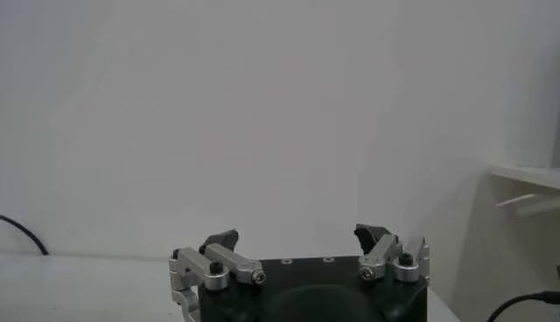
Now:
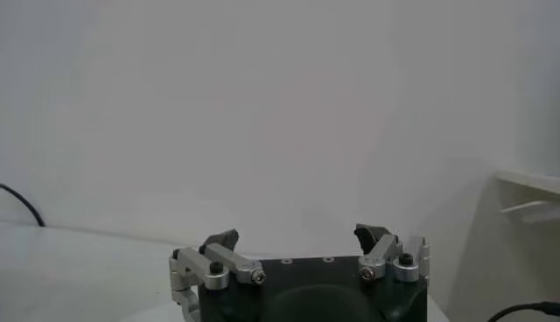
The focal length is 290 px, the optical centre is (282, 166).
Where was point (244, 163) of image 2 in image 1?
[244, 177]
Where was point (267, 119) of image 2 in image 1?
[263, 132]
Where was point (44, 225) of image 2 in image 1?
[47, 253]
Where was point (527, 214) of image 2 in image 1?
[521, 208]
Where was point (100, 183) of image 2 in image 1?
[100, 206]
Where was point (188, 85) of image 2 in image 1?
[183, 104]
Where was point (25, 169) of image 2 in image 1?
[24, 198]
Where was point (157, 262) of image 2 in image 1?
[164, 282]
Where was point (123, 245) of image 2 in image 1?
[129, 267]
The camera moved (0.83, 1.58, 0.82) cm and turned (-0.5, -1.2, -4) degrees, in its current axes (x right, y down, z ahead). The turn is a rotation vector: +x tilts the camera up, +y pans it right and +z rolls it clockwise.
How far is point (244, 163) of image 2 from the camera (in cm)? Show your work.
Same point in image 1: (244, 177)
Lens distortion: small
With the camera's turn undone = (244, 177) rotated by (0.5, 1.2, 4) degrees = (250, 172)
Disparity in y = 172 - 163 = 9 px, too small to triangulate
Depth by eye ≈ 51.9 cm
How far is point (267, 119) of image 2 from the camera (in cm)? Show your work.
Same point in image 1: (263, 132)
Lens distortion: small
With the camera's turn undone = (263, 132) rotated by (0.5, 1.2, 4) degrees = (272, 128)
Disparity in y = 128 - 119 = 9 px, too small to triangulate
Depth by eye ≈ 50.3 cm
